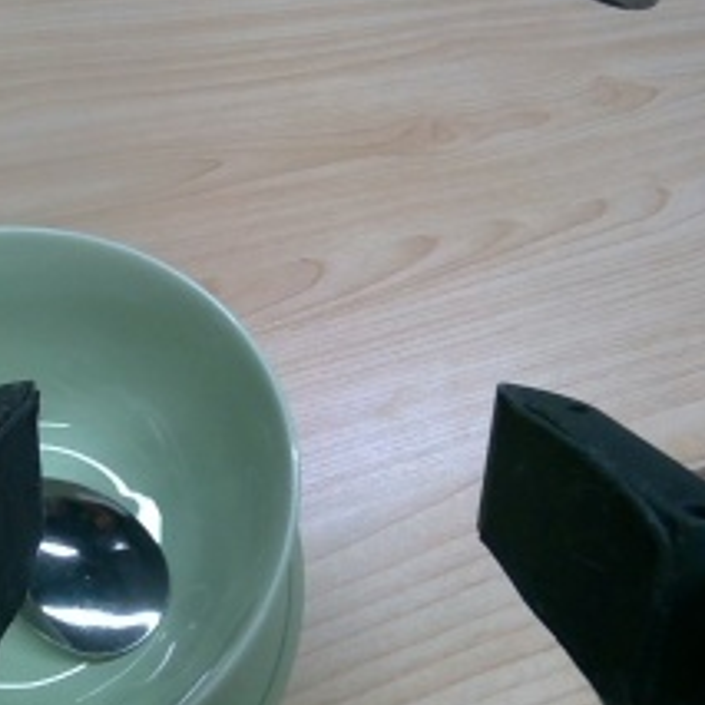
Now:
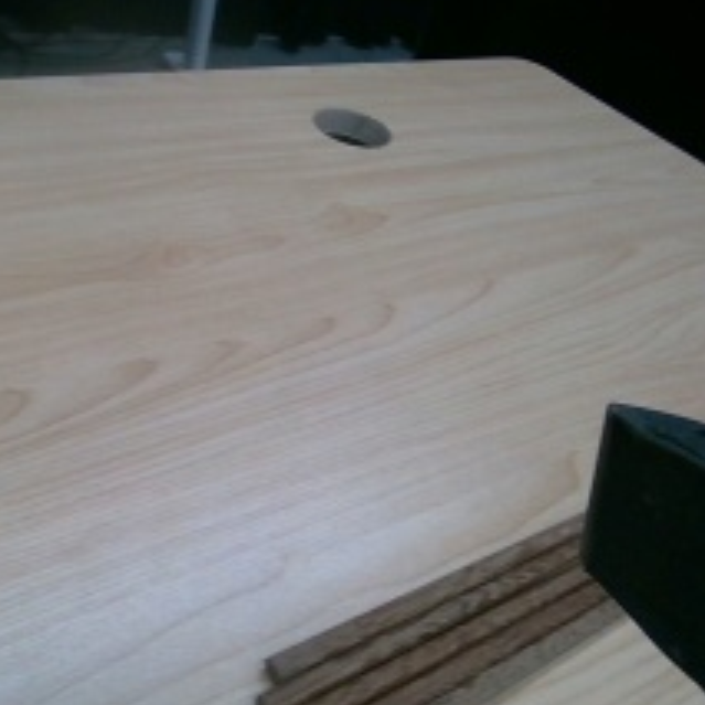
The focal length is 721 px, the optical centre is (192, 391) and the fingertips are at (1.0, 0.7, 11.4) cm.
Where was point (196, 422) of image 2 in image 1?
[480, 298]
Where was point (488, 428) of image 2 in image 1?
out of view
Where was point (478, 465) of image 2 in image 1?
out of view
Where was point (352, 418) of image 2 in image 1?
[629, 304]
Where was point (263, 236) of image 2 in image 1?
[527, 112]
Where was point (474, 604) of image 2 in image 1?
out of view
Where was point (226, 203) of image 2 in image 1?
[487, 75]
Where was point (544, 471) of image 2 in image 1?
out of view
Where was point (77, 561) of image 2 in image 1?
[388, 417]
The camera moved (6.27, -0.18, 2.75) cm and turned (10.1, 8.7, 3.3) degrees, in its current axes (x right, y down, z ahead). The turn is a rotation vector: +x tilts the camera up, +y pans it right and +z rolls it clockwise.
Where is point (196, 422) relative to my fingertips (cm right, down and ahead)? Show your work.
Same point in image 1: (480, 298)
Lens distortion: small
With the camera's turn undone = (480, 298) rotated by (-10.1, -8.7, -3.3) degrees = (356, 415)
Shift in x = 356 - 196 = 160 px
Pixels from centre = 356 - 192 = 164 px
Depth = (focal length * move right - pixels from centre * move ahead) / shift = (721 * 6.27 - 164 * 2.75) / 160 = (4520.67 - 451) / 160 = 4069.67 / 160 = 25.4 cm
Right of the camera = (x - centre x) * depth / focal length = (196 - 192) * 25.4 / 721 = 0.1 cm
Down from the camera = (y - centre y) * depth / focal length = (422 - 391) * 25.4 / 721 = 1.1 cm
From the fingertips = (right, down, depth) - fingertips = (0.1, 1.1, 25.4) - (1.0, 0.7, 11.4) = (-0.9, 0.4, 14.0) cm
Would closing now pinch that exact spot? no
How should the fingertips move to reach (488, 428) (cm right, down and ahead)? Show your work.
Same point in image 1: out of view, so can't triangulate
Depth by eye ≈ 27.7 cm
Right of the camera = (x - centre x) * depth / focal length = (488 - 192) * 27.7 / 721 = 11.4 cm
Down from the camera = (y - centre y) * depth / focal length = (428 - 391) * 27.7 / 721 = 1.4 cm
From the fingertips = (right, down, depth) - fingertips = (11.4, 1.4, 27.7) - (1.0, 0.7, 11.4) = (10.4, 0.7, 16.3) cm
Would closing now pinch that exact spot? no
